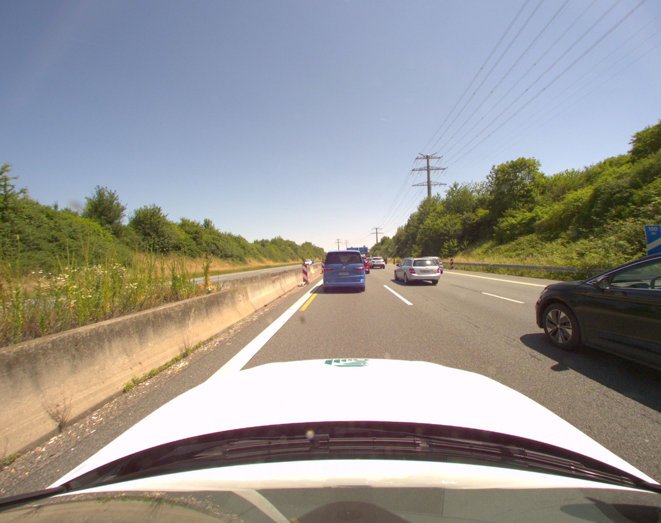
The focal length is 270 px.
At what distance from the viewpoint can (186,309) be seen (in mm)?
4907

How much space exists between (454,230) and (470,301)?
37332 mm

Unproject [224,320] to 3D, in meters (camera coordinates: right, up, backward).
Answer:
(-2.28, -1.26, -6.02)

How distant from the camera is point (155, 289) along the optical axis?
4998 millimetres

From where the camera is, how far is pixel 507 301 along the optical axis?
28.6 ft

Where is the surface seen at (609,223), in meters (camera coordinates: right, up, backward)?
(19.36, 2.57, -17.80)

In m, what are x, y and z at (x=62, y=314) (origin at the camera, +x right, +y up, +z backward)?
(-3.31, -0.64, -3.55)

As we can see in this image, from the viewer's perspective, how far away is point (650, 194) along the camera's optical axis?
14964 millimetres

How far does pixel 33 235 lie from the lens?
24407 millimetres

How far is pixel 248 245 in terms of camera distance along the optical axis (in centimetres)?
8055

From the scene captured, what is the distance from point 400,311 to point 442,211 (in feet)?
149

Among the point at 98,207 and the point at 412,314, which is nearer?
the point at 412,314

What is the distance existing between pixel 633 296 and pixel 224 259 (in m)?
62.6

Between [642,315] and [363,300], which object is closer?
[642,315]

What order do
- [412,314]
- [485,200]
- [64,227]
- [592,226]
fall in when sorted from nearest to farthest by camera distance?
[412,314] → [592,226] → [64,227] → [485,200]

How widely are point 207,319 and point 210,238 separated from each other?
6013 centimetres

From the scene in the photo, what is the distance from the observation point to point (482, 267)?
2572 centimetres

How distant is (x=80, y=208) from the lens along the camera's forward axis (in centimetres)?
3602

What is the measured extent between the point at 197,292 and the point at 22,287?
295cm

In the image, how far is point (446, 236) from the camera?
140ft

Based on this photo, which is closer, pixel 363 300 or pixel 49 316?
pixel 49 316

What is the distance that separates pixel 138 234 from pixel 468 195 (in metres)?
52.0

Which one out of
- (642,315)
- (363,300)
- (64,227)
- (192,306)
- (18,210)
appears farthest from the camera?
(64,227)
